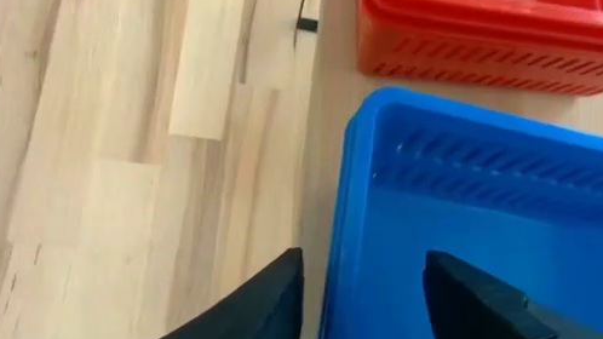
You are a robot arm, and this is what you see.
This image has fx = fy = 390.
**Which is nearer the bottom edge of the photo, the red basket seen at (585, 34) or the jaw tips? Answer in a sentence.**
The jaw tips are closer to the bottom edge than the red basket seen at (585, 34).

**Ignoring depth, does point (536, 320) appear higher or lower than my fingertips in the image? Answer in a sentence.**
In the image, point (536, 320) appears lower than the fingertips.

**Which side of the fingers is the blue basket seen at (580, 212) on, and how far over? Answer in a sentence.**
Measured sideways from the fingers, the position of the blue basket seen at (580, 212) is 8.9 cm to the right.

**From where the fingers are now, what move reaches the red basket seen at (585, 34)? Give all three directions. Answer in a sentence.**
Reaching the red basket seen at (585, 34) means the fingers travel 7.3 cm to the right, 6.0 cm up and 4.3 cm forward.

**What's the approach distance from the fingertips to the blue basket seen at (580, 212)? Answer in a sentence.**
Ignoring sideways offset, the blue basket seen at (580, 212) is ahead of the fingertips along the gripper's pointing direction by 4.8 cm.

